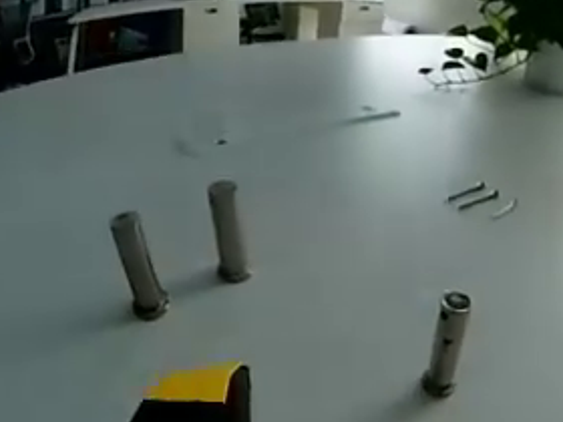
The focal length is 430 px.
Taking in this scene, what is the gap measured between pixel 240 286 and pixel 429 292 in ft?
0.415

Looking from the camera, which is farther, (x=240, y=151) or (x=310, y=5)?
(x=310, y=5)

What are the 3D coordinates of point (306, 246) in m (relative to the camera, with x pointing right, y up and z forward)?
(0.019, -0.026, 0.320)

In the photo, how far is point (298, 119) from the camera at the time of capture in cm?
55.4

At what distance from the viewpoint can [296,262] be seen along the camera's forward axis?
0.304 m

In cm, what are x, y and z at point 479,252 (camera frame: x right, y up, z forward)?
(14.8, -3.3, 29.6)

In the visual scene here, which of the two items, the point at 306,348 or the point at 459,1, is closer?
the point at 306,348

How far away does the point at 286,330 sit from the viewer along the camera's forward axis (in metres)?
0.249

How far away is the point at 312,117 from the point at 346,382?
0.409 metres

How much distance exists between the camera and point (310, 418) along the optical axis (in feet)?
0.643

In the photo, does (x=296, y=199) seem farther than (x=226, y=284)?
Yes

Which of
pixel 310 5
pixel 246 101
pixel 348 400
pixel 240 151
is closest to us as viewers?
pixel 348 400

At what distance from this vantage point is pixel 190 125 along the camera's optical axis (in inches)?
21.63

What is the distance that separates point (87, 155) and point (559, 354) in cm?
51.3

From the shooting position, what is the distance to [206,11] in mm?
2749

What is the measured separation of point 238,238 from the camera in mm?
277

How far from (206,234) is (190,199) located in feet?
0.193

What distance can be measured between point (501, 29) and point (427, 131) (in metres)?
0.368

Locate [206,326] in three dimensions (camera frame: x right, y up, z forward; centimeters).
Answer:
(-5.0, -6.9, 25.5)

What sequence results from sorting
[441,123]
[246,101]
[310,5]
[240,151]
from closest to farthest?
[240,151], [441,123], [246,101], [310,5]

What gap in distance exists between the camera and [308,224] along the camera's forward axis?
0.345 m

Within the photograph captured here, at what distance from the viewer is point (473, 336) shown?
0.228 metres

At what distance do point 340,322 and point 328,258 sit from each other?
6.3 cm
